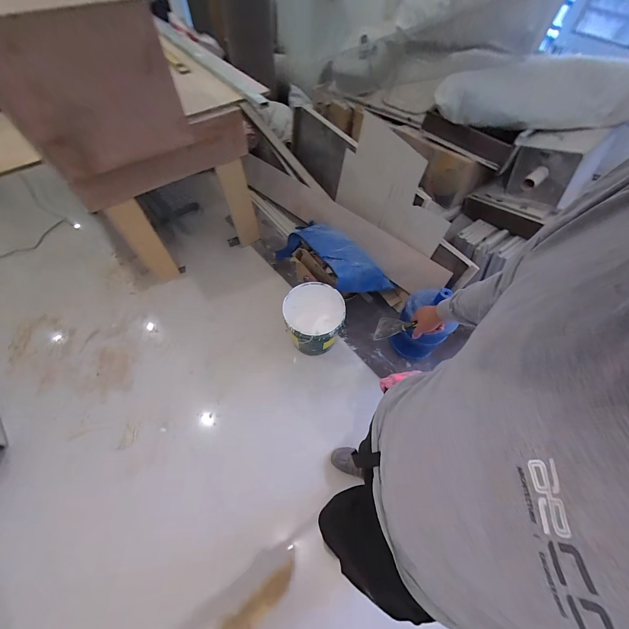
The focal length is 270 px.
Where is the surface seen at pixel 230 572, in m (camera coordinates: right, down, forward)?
(-0.327, 1.001, 1.055)

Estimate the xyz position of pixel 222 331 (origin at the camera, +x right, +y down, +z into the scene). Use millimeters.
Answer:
(-525, 99, 1554)

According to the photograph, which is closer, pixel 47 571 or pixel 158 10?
pixel 47 571

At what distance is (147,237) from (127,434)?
104.8 cm

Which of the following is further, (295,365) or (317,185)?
(317,185)

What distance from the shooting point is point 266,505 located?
122.6cm

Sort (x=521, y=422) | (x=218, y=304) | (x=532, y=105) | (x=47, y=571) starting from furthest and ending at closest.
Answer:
(x=218, y=304), (x=532, y=105), (x=47, y=571), (x=521, y=422)

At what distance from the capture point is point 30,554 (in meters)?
1.01

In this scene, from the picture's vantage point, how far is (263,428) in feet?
4.52

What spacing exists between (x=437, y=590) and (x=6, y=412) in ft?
5.95

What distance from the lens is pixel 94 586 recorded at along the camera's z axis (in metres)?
0.94

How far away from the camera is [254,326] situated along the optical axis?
1551mm

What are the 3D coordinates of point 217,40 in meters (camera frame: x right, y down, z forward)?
(-0.725, -2.036, 2.058)

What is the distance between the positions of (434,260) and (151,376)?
1.56 metres

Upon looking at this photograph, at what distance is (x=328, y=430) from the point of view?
1.40m

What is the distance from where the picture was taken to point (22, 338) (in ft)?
4.95

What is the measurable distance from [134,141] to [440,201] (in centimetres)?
140.4

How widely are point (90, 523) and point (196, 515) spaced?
15.34 inches

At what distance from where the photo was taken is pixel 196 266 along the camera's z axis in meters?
1.84

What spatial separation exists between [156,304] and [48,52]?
1.11 meters

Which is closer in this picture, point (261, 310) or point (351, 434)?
point (351, 434)

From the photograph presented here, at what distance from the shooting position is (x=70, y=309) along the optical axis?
65.16 inches

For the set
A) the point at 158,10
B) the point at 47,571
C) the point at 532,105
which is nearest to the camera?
the point at 47,571
